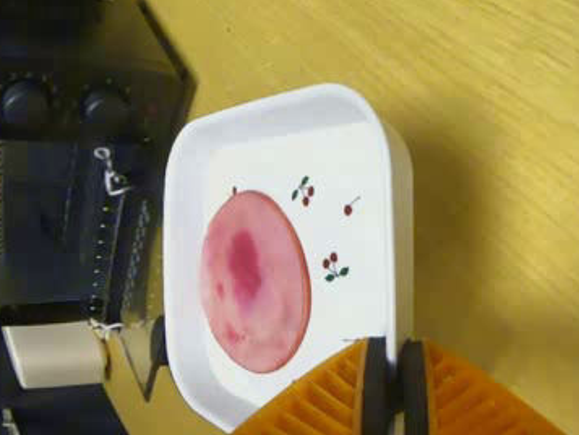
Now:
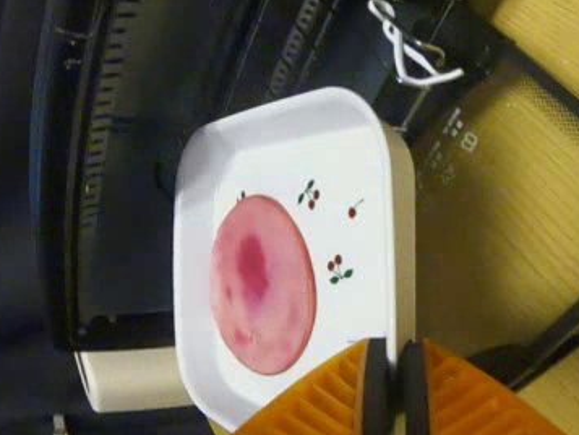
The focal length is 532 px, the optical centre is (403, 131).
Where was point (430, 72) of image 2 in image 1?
[123, 181]
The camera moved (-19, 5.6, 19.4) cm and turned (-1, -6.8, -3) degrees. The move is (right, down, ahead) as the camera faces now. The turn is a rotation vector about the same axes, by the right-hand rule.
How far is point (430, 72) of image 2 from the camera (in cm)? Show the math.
Match in image 1: (123, 181)
Lens distortion: too large to triangulate
Depth by eye ~ 21.3 cm
